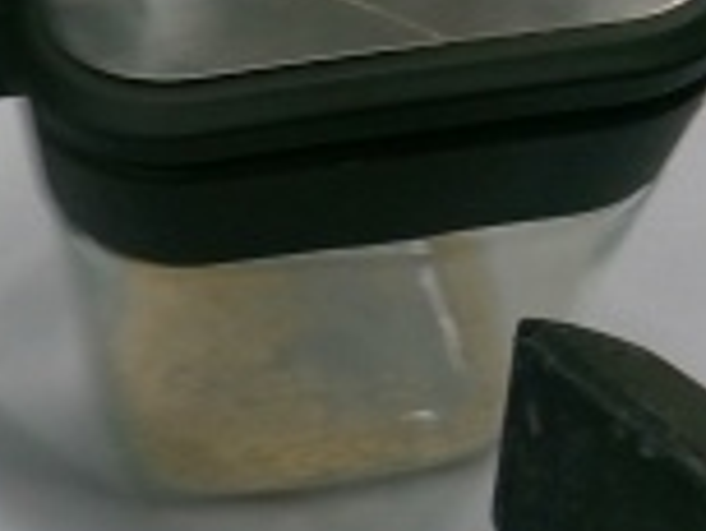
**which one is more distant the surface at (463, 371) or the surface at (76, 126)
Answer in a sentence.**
The surface at (463, 371) is further away.

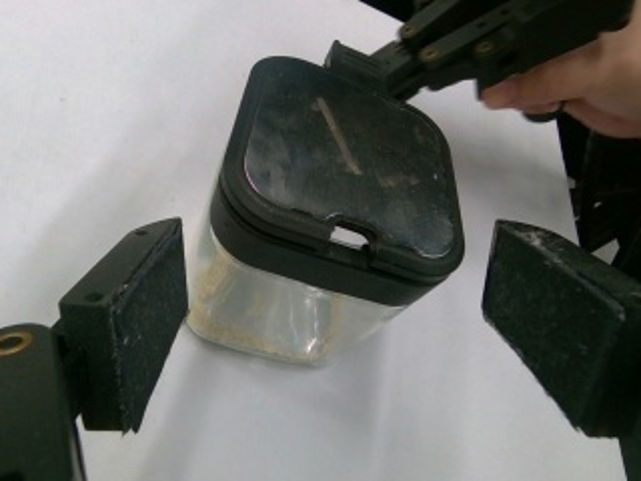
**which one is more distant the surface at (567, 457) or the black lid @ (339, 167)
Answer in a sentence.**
The surface at (567, 457) is further away.

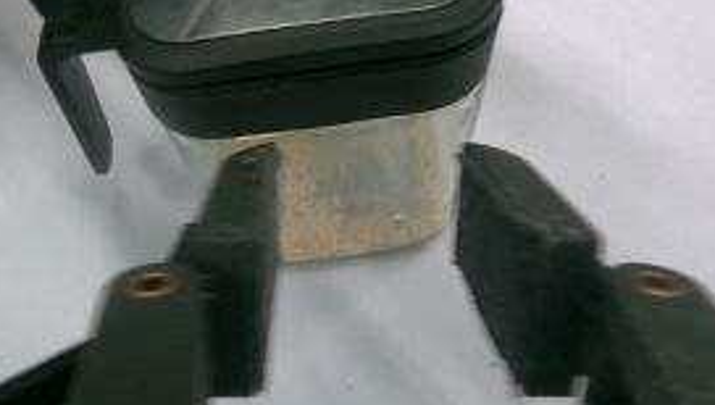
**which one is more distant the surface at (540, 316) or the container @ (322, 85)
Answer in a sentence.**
The container @ (322, 85) is further away.

